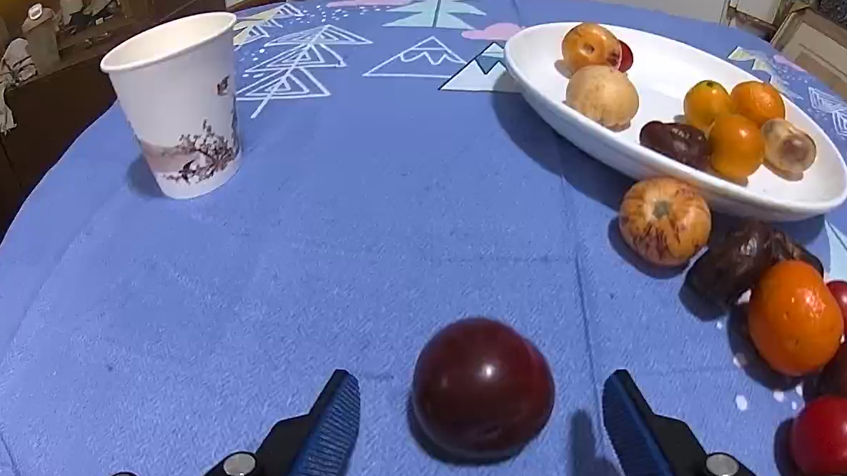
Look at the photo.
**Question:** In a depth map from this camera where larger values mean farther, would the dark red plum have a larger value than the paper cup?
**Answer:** no

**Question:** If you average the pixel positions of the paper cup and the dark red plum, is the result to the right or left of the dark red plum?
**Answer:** left

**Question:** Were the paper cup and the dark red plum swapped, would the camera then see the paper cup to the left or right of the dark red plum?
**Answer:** right

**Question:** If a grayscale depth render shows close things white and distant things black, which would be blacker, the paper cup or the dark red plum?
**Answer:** the paper cup

